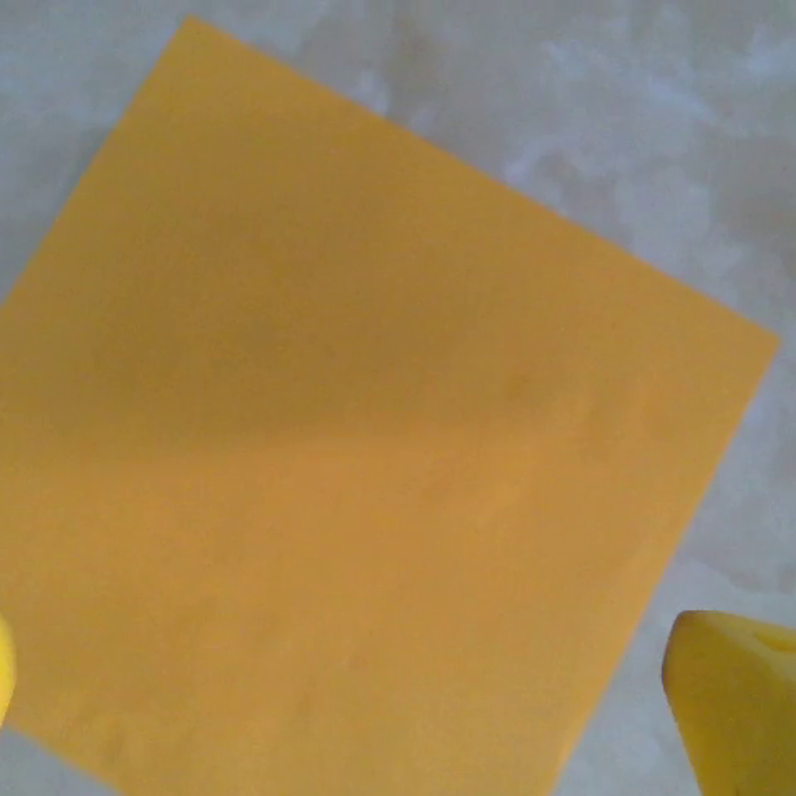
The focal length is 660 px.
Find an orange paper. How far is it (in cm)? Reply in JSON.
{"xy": [320, 451], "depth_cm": 17.8}
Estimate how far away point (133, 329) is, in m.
0.18
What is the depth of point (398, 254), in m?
0.18
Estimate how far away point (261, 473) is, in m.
0.18
